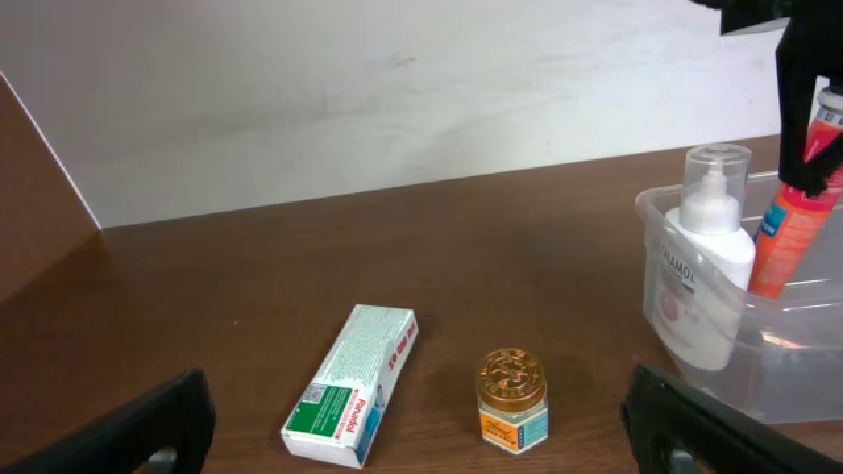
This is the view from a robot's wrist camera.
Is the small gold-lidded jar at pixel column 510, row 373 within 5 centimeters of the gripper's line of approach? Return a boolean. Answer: False
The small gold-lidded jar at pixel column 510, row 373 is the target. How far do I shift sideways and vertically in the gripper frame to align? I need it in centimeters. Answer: 5.0 centimeters right, 10.3 centimeters down.
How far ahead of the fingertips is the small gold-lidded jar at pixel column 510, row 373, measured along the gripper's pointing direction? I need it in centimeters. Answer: About 11.3 centimeters.
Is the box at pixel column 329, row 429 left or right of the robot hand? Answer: Left.
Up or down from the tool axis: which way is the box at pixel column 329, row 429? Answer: Down.
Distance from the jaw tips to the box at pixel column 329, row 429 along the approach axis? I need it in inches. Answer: About 4.1 inches.
